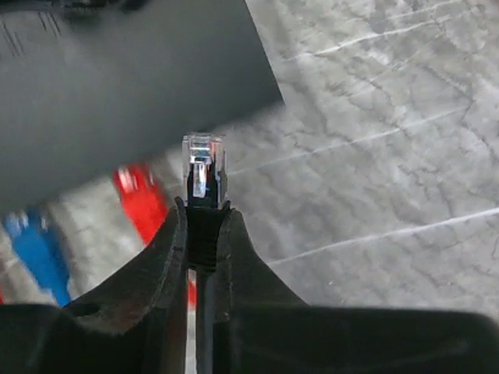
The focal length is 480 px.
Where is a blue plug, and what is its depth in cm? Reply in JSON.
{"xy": [31, 231], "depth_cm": 17.0}
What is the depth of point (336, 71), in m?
0.167
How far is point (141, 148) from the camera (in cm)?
16.1
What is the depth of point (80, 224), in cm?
18.5
